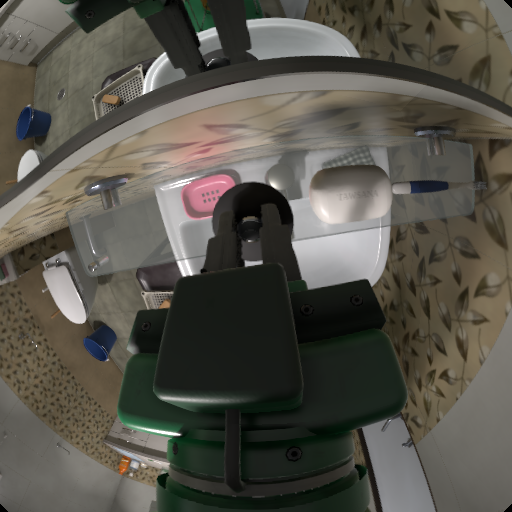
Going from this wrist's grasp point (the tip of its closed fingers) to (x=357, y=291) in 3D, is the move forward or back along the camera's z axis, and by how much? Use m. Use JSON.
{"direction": "back", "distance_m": 0.087}

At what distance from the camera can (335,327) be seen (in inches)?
2.41

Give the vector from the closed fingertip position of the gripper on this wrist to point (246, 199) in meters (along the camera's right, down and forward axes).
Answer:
(-0.003, -0.019, 0.001)

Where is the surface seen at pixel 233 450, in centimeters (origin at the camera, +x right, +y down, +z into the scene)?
(-0.5, 4.0, 3.1)

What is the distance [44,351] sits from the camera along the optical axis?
39.75 inches

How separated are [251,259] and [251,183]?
0.203 ft

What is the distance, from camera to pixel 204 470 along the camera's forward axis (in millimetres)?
31

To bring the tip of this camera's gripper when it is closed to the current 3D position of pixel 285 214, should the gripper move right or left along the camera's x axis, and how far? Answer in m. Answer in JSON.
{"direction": "right", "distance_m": 0.027}

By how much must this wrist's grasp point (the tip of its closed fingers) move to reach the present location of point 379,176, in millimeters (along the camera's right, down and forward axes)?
(121, -52, 15)

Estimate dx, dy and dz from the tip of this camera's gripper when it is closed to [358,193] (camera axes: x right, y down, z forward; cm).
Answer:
(9.8, -3.4, 2.0)

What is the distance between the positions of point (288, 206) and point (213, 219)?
2.37 inches

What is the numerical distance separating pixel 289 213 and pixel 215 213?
58mm

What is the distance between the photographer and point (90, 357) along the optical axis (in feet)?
4.962

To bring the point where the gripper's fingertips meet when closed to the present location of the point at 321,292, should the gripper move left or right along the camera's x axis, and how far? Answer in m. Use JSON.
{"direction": "right", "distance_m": 0.027}

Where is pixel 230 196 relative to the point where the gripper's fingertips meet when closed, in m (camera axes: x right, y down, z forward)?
(-0.016, -0.022, 0.003)

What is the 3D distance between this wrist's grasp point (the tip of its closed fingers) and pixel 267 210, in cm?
2.3

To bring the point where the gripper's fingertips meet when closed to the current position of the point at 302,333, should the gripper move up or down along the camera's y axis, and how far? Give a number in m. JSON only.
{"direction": "down", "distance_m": 0.048}

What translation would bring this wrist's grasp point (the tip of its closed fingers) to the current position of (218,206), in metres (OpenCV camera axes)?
(-0.026, -0.015, 0.007)

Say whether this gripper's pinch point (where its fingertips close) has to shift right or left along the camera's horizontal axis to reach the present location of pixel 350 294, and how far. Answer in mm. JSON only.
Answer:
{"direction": "right", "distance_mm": 37}

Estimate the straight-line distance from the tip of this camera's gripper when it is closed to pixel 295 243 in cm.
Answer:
48.7
